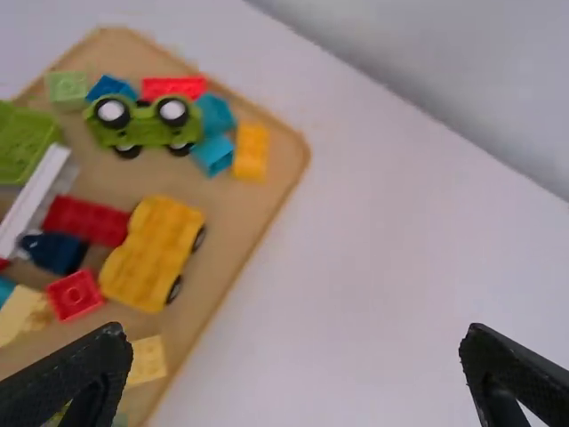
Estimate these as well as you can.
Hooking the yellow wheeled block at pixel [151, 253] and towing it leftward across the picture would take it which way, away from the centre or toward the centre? away from the centre
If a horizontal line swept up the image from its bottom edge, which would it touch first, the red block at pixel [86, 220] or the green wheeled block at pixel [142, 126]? the red block
